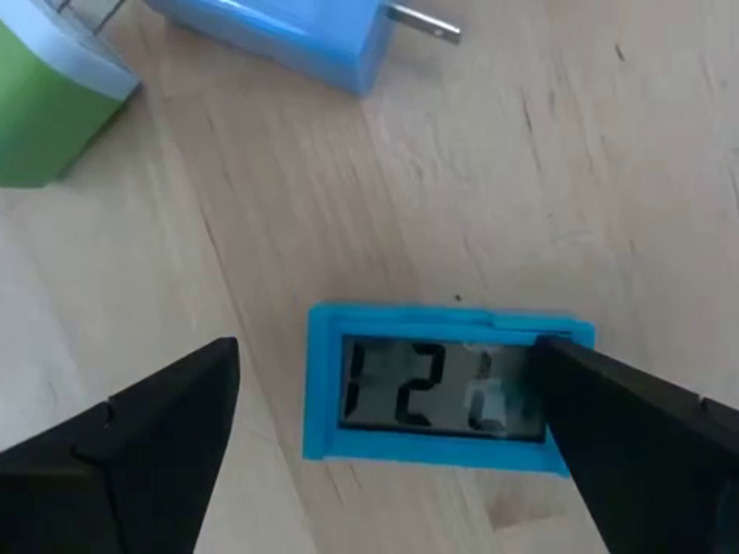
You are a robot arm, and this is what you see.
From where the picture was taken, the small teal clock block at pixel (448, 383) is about 4.5 inches away.
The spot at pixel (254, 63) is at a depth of 4.7 inches.
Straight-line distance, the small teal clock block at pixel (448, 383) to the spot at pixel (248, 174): 2.7 inches.
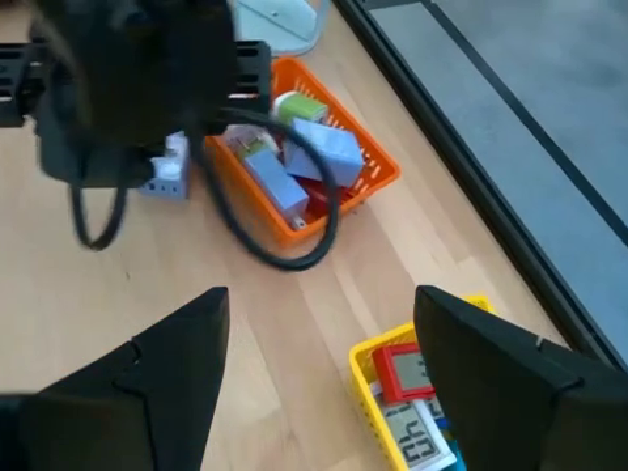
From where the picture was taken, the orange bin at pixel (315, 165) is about 12.9 inches away.
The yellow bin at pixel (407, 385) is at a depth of 10.7 inches.
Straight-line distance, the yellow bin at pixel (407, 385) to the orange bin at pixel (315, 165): 6.6 inches.
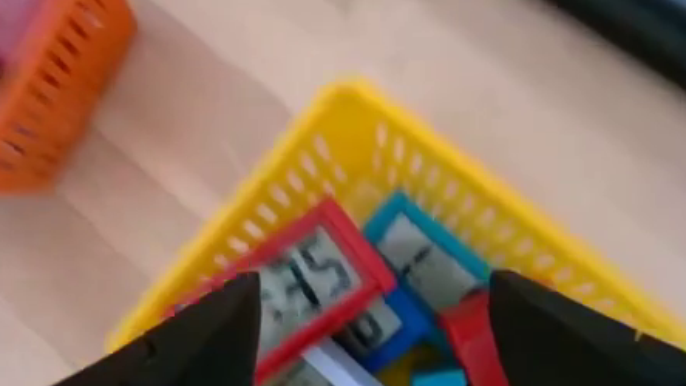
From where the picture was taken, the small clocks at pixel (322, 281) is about 5.9 inches away.
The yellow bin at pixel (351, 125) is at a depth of 6.5 inches.
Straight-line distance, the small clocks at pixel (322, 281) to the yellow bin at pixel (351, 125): 2.0 inches.
